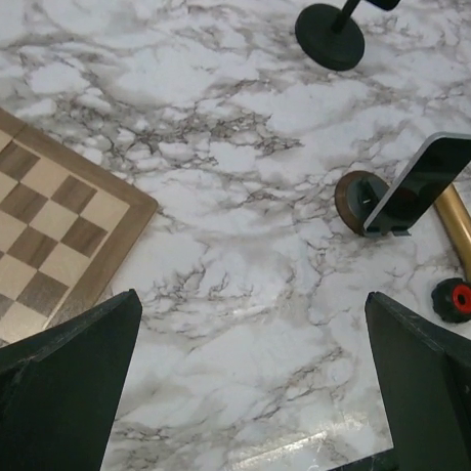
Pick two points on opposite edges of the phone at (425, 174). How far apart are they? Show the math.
Actual span ≈ 13.4 cm
Endpoints: (383, 223), (462, 134)
Apparent span = sqrt((462 - 383)^2 + (223 - 134)^2) = 119 px
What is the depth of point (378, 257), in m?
0.512
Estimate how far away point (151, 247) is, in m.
0.414
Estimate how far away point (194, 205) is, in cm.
44.5
